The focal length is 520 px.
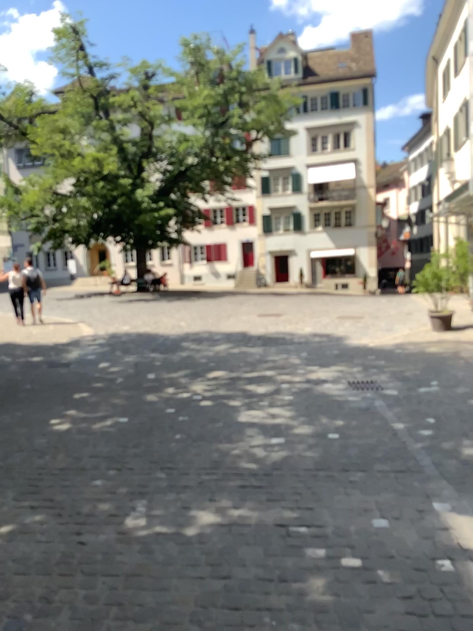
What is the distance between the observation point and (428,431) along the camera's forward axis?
4426mm

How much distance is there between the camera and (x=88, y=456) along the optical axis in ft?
13.3

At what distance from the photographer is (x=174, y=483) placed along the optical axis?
352 cm

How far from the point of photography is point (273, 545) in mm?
2695

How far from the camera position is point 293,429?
15.2ft

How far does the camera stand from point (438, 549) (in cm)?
261

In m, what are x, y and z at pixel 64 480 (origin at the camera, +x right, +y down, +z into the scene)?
(-1.19, 1.15, 3.59)

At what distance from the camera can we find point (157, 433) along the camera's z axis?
14.9 ft

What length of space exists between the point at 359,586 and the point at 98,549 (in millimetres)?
1311

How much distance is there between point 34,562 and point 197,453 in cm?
164

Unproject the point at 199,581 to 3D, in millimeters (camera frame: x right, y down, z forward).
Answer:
(-173, 1224, 2381)

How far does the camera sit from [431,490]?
3.30 m

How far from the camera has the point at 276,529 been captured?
2.85 m

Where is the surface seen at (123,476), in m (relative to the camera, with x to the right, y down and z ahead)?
(-0.80, 1.14, 3.66)

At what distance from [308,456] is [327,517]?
1005 millimetres
